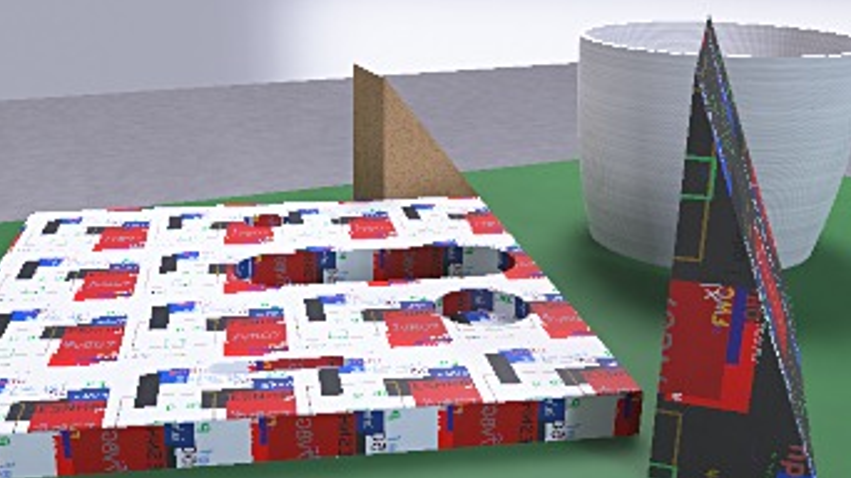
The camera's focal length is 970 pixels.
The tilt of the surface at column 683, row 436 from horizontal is 90°.
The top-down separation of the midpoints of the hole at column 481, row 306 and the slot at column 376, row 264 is 5.7 cm.
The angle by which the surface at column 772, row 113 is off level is 87°.
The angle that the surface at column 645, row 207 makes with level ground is 80°.
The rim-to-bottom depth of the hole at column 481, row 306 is 0.9 cm.
